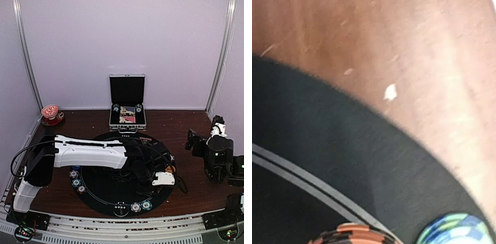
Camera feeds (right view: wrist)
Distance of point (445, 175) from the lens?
130 mm.
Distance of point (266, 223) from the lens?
130 mm.
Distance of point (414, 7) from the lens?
129 mm.
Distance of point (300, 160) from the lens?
129 mm.
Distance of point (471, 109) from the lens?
132 mm.
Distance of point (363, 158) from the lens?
129 mm.
